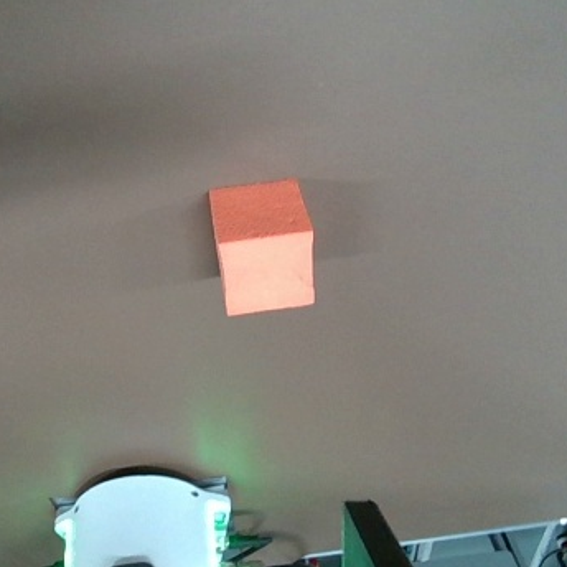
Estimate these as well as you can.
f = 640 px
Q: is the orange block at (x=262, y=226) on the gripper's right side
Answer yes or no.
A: Yes.
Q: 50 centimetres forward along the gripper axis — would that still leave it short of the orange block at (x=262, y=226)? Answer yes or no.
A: No.
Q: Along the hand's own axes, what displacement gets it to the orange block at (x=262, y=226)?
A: 5.3 centimetres right, 6.5 centimetres up, 24.6 centimetres forward.
